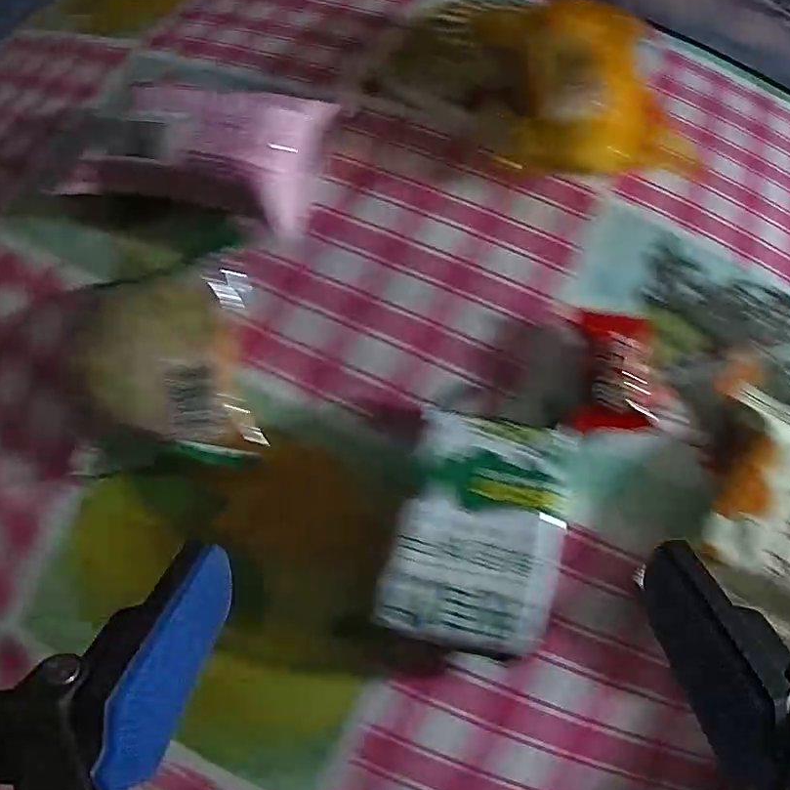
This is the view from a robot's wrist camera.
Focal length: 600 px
A gripper closing on the tablecloth snacks at (x=470, y=546) needs an opening of about 4.4 cm.
Along its longest axis, the tablecloth snacks at (x=470, y=546) measure 6.2 cm.
The camera's distance to the tablecloth snacks at (x=470, y=546) comes out to 15.0 cm.
